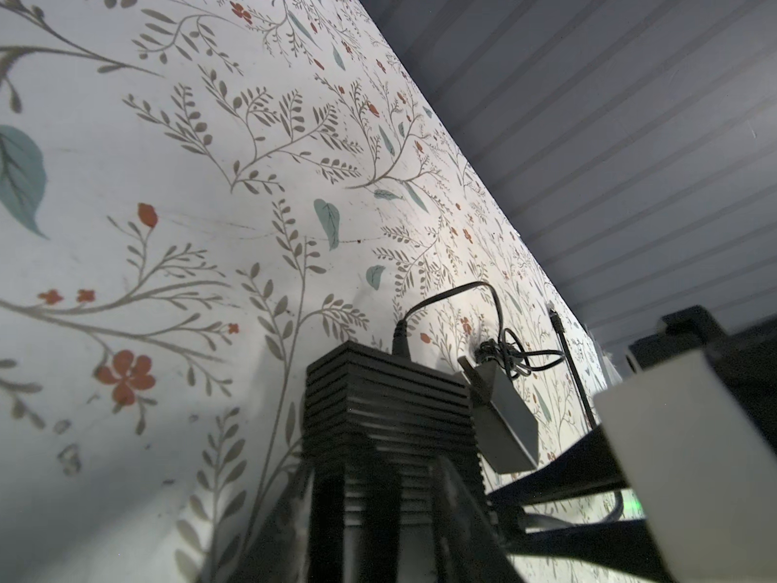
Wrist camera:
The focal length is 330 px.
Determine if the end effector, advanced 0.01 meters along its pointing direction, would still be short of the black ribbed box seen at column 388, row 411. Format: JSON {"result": true}
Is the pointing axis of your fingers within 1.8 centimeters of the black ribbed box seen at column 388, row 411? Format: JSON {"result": true}
